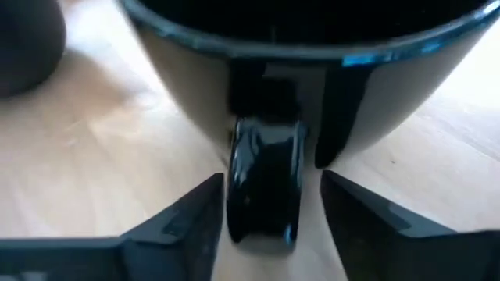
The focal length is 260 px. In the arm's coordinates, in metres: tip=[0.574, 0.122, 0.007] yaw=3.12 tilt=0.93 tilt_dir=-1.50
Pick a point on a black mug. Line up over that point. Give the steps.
Black mug: pixel (320, 76)
Where the gripper would land: (274, 183)
Offset right in the image ≈ 0.013 m
Offset up in the image ≈ -0.004 m
Image right, in the arm's axes = (cos(yaw), sin(yaw)) = (cos(3.12), sin(3.12)) = (-1.000, 0.022)
Image up, in the arm's axes = (-sin(yaw), cos(yaw)) = (-0.022, -1.000)
Move = offset right · image right + offset up · image up = 0.013 · (-1.000, 0.022) + (-0.004) · (-0.022, -1.000) = (-0.013, 0.004) m
Goal = tip + move = (0.574, 0.122) + (-0.013, 0.004) = (0.561, 0.126) m
Length of the move = √((-0.013)² + 0.004²) = 0.014 m
Lined up already (within 0.02 m)? 0.014 < 0.02, so yes
